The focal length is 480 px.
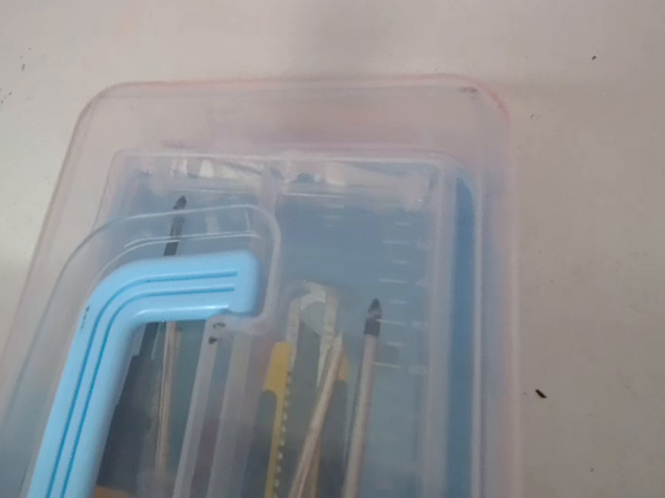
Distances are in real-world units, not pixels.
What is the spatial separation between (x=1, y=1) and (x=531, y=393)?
483mm

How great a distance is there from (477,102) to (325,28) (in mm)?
109

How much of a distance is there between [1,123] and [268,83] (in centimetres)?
20.6

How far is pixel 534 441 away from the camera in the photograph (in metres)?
0.233

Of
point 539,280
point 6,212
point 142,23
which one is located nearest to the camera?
point 539,280

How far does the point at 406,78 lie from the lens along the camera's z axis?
317 millimetres

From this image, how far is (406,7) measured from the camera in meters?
0.341

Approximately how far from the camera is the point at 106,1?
1.192 ft

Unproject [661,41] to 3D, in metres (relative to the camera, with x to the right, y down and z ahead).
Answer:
(0.167, -0.103, 0.320)

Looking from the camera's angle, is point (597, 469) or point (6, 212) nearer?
point (597, 469)

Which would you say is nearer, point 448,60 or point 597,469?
point 597,469

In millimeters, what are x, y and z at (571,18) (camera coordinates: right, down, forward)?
(130, -124, 330)

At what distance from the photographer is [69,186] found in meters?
0.292

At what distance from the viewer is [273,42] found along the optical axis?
0.336m

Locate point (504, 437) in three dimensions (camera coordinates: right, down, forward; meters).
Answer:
(0.071, 0.078, 0.233)

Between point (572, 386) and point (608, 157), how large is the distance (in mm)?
116

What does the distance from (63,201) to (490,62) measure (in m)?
0.276

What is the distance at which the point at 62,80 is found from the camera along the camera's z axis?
0.332m

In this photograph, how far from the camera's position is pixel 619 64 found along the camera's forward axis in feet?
1.034

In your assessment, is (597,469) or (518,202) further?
(518,202)

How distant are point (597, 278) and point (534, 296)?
1.11 inches

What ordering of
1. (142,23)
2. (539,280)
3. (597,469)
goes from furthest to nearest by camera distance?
(142,23), (539,280), (597,469)

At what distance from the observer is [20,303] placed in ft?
0.842
